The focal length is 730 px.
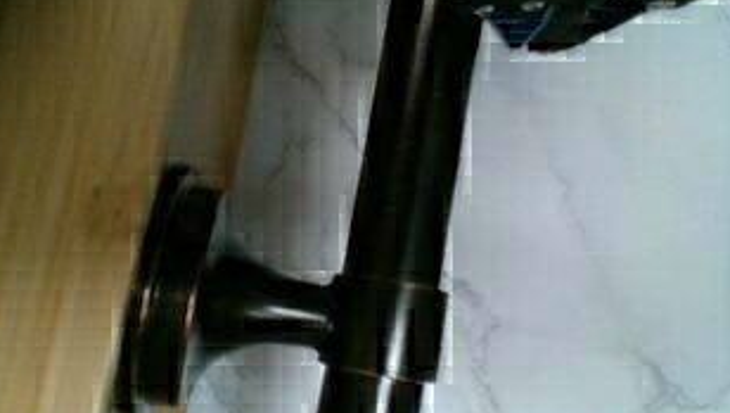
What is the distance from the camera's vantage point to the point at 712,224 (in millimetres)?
258

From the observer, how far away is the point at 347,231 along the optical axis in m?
0.241

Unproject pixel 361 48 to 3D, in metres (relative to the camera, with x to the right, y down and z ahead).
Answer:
(-0.001, -0.054, 0.253)

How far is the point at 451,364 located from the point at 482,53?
0.357 feet

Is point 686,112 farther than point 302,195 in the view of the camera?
Yes

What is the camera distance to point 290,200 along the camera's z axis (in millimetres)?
242

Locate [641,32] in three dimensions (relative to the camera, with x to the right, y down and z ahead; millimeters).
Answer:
(101, -64, 268)

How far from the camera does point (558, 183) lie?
25.5 cm

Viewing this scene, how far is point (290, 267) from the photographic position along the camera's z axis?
23.9cm

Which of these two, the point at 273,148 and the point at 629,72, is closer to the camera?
the point at 273,148

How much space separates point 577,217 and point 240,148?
117mm

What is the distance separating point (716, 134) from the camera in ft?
0.865

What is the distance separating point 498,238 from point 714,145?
8.8 cm

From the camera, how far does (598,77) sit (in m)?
0.263

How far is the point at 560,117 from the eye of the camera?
0.850 ft

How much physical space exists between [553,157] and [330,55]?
0.085 meters

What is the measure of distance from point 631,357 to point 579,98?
3.62 inches

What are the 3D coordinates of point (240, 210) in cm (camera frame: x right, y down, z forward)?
(-4.1, 0.1, 24.0)

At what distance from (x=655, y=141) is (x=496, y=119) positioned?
0.192 ft

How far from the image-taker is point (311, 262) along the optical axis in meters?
0.239
